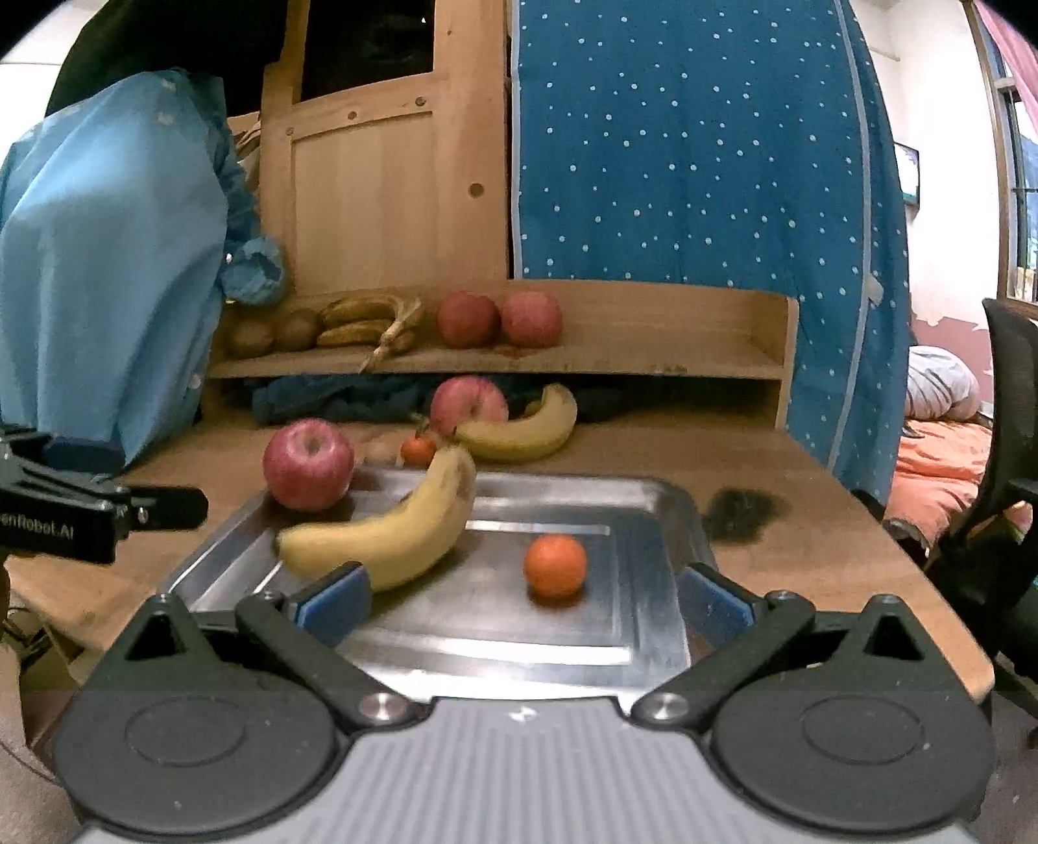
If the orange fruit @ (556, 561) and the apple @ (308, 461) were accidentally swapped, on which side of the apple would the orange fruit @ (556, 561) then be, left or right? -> left
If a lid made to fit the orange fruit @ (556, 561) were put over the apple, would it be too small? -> yes
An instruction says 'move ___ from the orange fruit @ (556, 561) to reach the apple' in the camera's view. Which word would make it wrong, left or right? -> right
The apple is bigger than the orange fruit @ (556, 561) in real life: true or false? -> true
